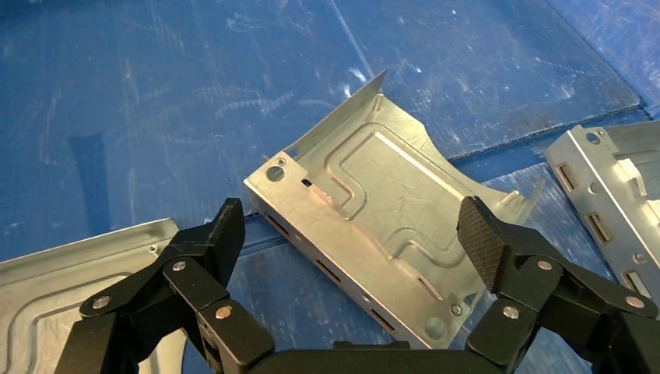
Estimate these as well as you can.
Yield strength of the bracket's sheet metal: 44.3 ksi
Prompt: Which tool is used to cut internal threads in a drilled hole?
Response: A tap

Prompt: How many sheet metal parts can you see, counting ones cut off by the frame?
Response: Three metal parts

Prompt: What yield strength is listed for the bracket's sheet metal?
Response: 44.3 ksi

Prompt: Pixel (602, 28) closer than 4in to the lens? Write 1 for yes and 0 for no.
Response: 0

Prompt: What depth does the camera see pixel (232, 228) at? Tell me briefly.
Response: Maybe 5.5in.

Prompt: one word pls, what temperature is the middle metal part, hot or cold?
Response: Unknown

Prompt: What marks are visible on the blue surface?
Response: It has lots of pale scratches and scuff marks.

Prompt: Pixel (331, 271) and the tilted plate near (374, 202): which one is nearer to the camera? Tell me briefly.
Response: Pixel (331, 271) is nearer.

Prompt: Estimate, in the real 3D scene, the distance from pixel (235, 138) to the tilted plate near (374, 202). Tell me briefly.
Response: They're about 3.5in apart.

